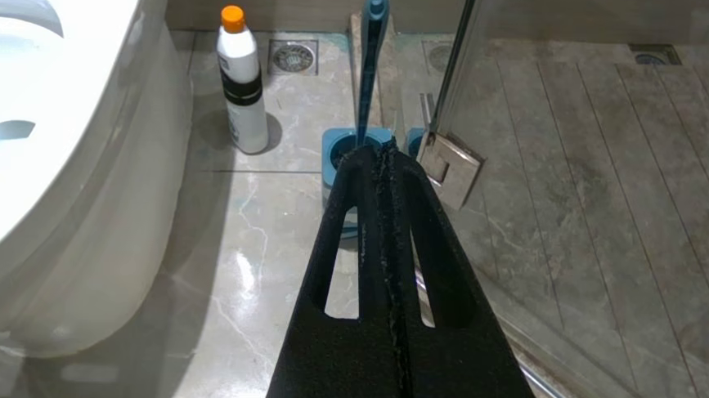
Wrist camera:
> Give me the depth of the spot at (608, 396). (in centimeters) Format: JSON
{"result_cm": 70.3}
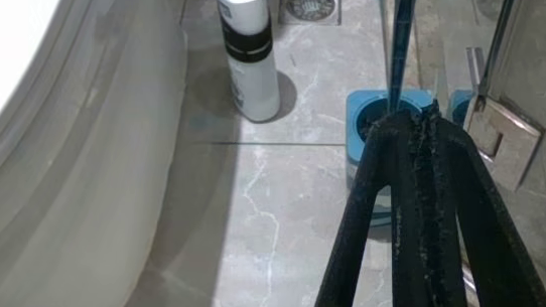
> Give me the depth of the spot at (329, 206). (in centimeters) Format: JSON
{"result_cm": 87.1}
